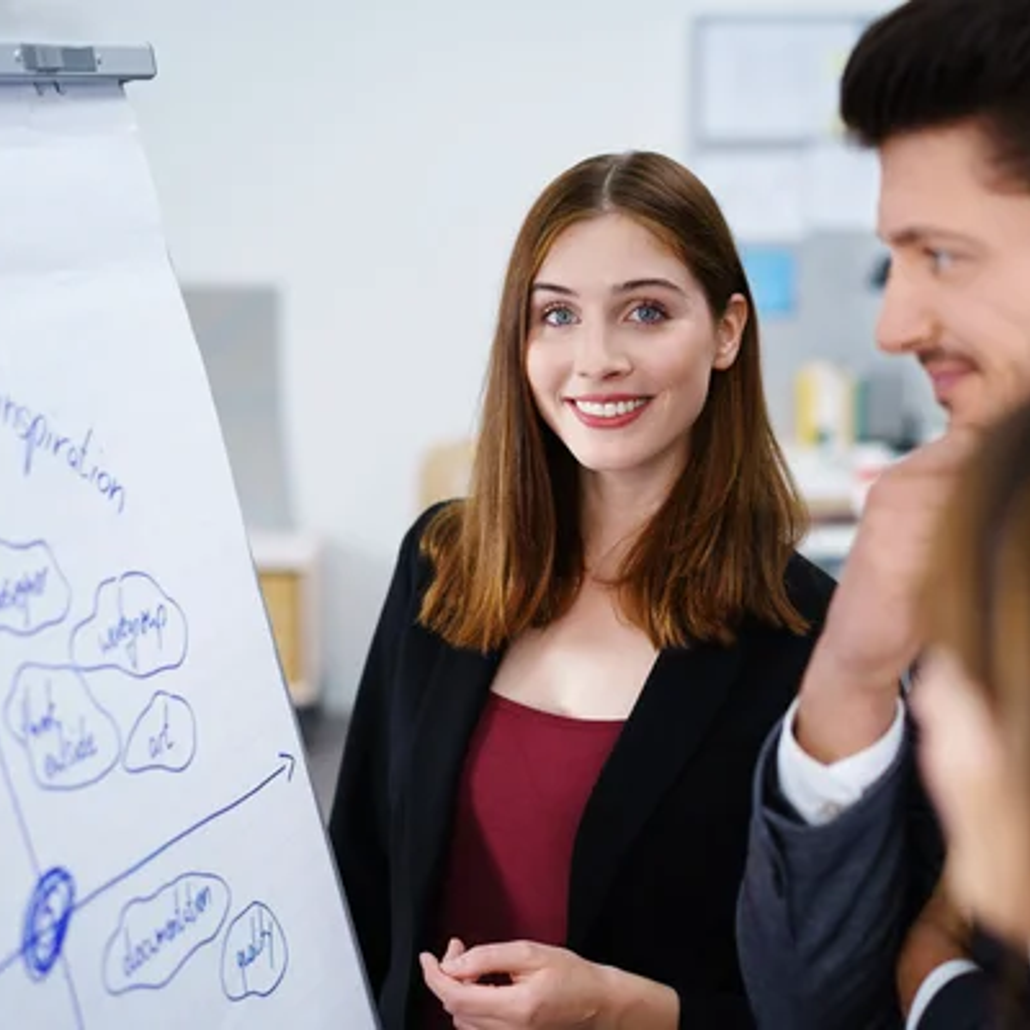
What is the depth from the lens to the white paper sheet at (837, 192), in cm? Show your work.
Edge pixels: (841, 144), (841, 229)
Physical span across the view ≈ 24.3 cm
Span in the image = 229 - 144 = 85 px
Focal length ≈ 1530 px
Distance from the camera = focal length · physical span / span in the image = 1530 · 24.3 / 85 = 437.4 cm
